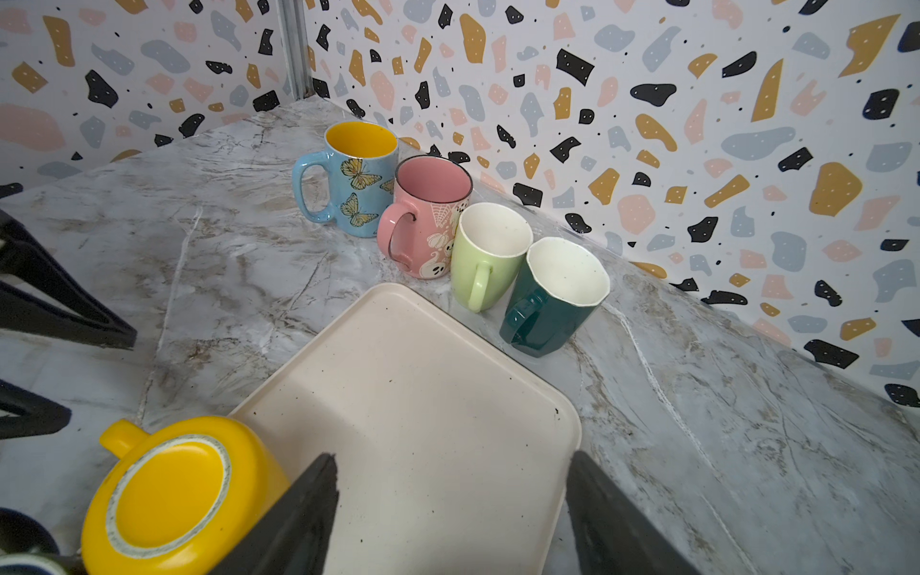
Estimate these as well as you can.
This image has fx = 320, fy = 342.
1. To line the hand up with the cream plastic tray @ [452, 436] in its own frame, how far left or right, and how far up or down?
0.2 cm right; 16.9 cm down
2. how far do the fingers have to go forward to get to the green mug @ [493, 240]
about 31.0 cm
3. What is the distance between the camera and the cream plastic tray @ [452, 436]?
about 30.4 cm
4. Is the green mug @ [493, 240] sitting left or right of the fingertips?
right
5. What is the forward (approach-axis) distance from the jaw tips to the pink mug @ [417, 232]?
about 28.2 cm
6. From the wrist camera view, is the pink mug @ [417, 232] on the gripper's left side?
yes
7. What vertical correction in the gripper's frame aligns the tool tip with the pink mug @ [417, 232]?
2.5 cm down
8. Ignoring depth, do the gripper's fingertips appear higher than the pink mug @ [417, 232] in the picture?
no
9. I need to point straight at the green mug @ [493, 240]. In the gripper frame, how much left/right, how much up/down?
5.4 cm right; 4.4 cm down
